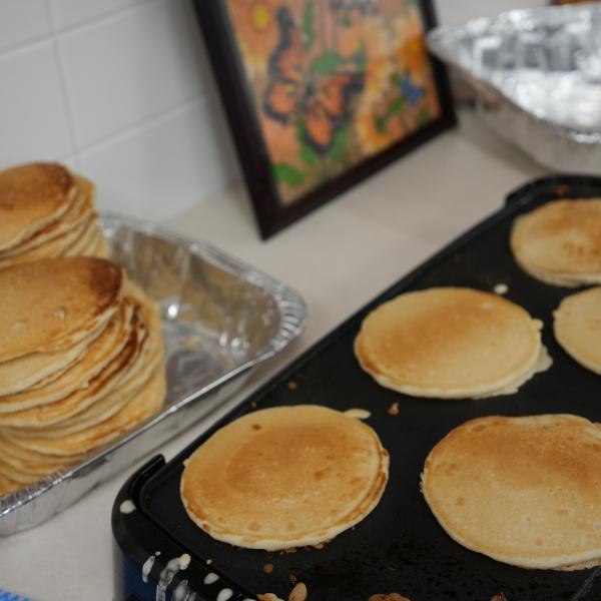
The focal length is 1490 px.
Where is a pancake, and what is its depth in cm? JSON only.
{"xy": [284, 477], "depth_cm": 87.4}
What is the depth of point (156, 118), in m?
1.183
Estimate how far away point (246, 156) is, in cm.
114.2
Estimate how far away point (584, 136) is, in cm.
115.3
